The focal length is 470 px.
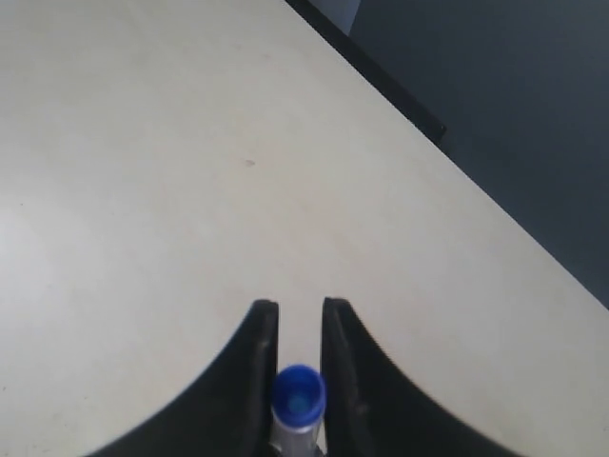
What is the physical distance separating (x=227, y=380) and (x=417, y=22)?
0.800m

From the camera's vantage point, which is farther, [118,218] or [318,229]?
[318,229]

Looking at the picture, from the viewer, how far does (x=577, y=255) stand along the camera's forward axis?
680mm

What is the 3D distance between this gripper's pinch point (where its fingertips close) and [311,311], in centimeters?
20.4

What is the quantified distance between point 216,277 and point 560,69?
21.20 inches

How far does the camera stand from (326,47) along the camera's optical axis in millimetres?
525

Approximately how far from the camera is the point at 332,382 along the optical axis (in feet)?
0.312

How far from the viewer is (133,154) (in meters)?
0.365

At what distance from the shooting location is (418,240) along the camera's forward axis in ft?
1.261

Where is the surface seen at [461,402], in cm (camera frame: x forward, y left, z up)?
(30.7, -10.3, -12.6)

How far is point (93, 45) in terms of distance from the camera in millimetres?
431

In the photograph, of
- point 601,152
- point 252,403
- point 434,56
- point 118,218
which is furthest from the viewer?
point 434,56

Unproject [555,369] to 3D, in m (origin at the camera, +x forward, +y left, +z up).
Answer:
(0.341, -0.181, -0.116)

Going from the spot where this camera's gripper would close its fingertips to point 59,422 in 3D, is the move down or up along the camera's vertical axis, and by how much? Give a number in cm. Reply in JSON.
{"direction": "down", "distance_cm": 7.9}

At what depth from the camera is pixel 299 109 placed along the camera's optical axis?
449 mm

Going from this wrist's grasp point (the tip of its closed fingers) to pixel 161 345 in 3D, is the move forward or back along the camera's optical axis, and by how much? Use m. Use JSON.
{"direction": "forward", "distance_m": 0.161}

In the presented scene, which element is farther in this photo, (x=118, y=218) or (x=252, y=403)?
(x=118, y=218)

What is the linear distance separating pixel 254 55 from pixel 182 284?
27.2 centimetres

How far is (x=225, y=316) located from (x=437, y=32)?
24.59 inches

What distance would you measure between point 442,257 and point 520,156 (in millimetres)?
404

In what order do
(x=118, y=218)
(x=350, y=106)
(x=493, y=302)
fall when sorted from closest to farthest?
(x=118, y=218) → (x=493, y=302) → (x=350, y=106)

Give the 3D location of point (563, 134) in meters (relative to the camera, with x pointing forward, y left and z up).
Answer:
(0.637, -0.351, 0.099)

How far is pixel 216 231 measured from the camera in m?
0.340

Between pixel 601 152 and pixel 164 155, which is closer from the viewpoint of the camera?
pixel 164 155

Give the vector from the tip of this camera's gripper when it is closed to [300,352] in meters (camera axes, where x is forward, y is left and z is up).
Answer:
(0.180, 0.001, -0.061)

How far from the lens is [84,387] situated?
258 mm

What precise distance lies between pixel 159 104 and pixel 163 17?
0.436 feet
